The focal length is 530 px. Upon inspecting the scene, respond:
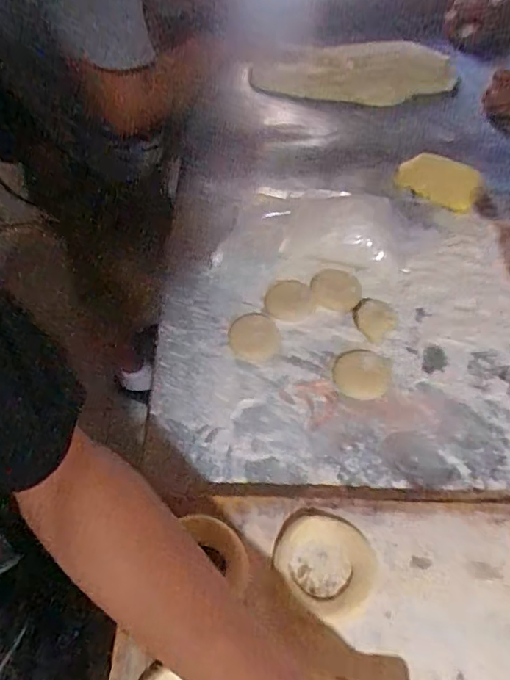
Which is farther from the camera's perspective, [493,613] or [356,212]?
[356,212]

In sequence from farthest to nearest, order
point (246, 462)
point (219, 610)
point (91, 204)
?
point (91, 204) → point (246, 462) → point (219, 610)

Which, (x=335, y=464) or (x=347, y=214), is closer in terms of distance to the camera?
(x=335, y=464)

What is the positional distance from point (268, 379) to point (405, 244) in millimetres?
247

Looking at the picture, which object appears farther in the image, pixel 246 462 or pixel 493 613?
pixel 246 462

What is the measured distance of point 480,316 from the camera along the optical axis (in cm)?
60.5

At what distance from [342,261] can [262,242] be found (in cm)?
9.7

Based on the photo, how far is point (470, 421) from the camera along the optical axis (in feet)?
1.768

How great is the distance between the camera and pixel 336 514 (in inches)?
17.66

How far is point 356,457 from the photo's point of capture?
51.4 centimetres

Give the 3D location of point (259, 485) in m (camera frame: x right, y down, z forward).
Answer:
(0.004, 0.133, 0.488)

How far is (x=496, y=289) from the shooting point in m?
0.630

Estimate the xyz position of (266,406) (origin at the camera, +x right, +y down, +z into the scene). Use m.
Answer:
(0.011, 0.067, 0.539)

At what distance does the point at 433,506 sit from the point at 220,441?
200 millimetres

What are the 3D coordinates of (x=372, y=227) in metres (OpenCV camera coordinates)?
(0.140, -0.135, 0.639)

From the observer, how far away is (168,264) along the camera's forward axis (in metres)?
0.630

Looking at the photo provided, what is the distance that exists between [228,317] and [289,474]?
19.0cm

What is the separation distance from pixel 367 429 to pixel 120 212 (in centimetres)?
36.4

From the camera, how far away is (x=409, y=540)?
437 mm

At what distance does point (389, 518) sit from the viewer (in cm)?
44.9

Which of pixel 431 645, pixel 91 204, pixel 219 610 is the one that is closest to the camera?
pixel 219 610

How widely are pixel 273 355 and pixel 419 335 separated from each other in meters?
0.165

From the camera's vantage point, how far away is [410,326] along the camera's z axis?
0.597m
